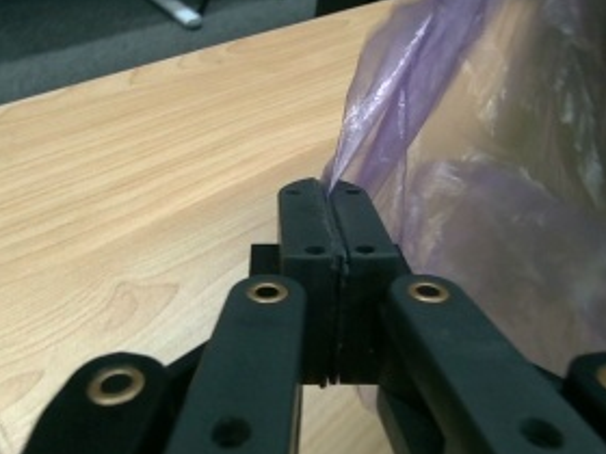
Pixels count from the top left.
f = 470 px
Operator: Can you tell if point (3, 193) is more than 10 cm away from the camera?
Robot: Yes
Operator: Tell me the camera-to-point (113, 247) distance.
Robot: 23.2 cm
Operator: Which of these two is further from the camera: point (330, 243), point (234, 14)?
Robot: Point (234, 14)
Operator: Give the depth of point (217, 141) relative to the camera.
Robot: 29.9 cm
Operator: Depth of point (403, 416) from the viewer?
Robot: 7.5 cm
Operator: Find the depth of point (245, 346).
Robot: 6.3 cm
